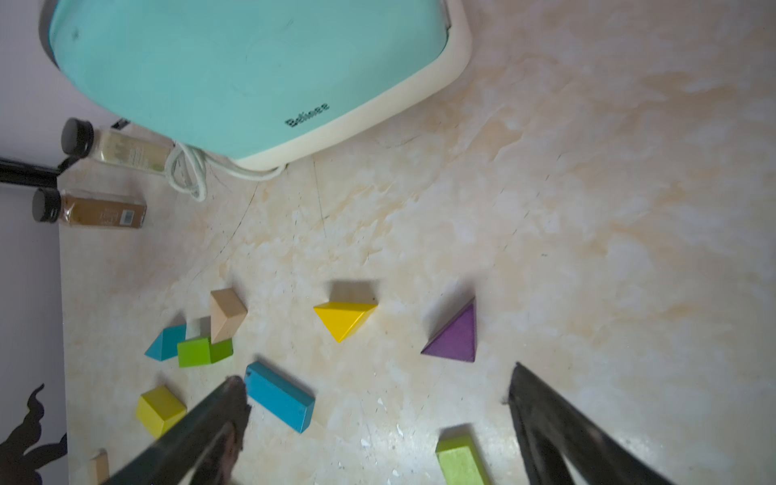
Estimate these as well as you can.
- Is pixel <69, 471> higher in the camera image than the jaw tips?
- No
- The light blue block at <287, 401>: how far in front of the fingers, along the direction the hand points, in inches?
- 4.9 in
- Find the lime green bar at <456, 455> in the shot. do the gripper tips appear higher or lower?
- Higher
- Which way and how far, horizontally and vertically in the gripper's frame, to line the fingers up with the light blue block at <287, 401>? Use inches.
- 4.0 in to the left; 7.6 in down
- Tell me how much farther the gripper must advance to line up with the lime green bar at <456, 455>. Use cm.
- 6.1 cm
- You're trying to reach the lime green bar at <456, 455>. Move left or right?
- Right
